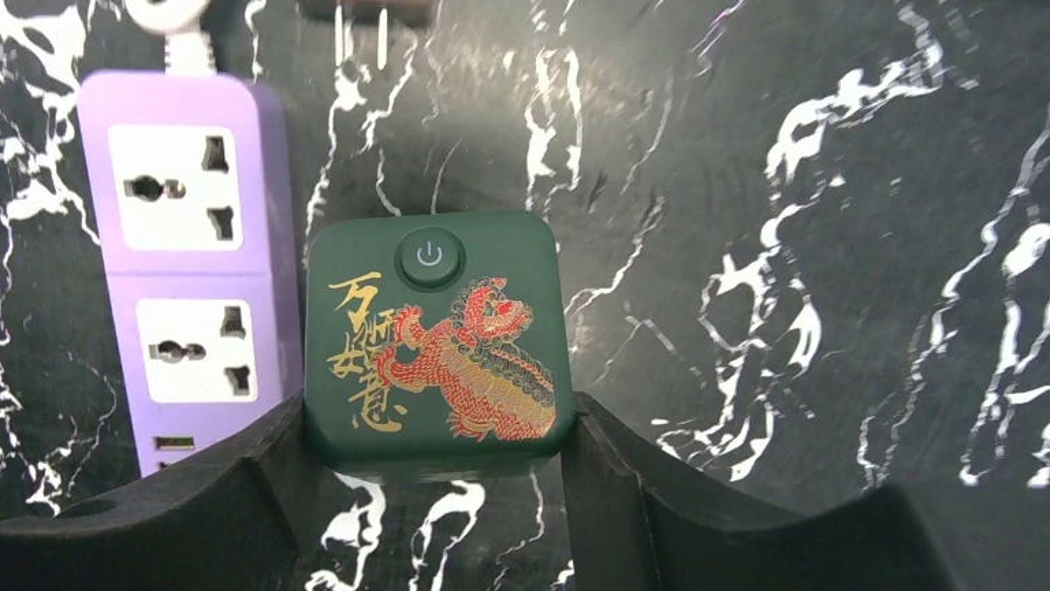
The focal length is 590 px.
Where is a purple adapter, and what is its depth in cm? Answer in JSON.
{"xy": [186, 158], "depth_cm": 16.5}
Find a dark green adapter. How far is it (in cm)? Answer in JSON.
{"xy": [439, 397], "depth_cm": 12.1}
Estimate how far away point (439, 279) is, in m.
0.127
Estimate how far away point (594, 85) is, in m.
0.195
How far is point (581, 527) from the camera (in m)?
0.110
